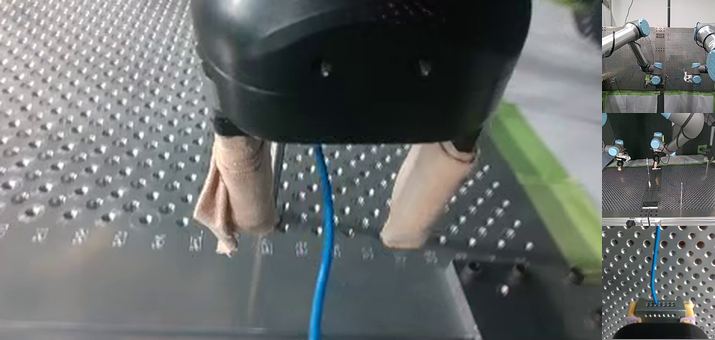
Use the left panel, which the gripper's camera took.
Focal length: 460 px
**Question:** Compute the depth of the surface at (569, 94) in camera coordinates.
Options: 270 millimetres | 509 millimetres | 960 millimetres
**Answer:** 509 millimetres

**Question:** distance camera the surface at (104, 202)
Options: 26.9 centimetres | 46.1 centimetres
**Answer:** 26.9 centimetres

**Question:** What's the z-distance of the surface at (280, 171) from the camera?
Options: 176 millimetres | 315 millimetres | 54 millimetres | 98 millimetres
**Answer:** 315 millimetres

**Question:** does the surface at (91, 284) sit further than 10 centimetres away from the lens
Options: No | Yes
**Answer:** Yes

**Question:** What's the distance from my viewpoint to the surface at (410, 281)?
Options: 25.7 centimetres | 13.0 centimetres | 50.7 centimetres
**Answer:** 25.7 centimetres

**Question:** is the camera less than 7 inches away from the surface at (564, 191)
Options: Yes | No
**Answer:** No

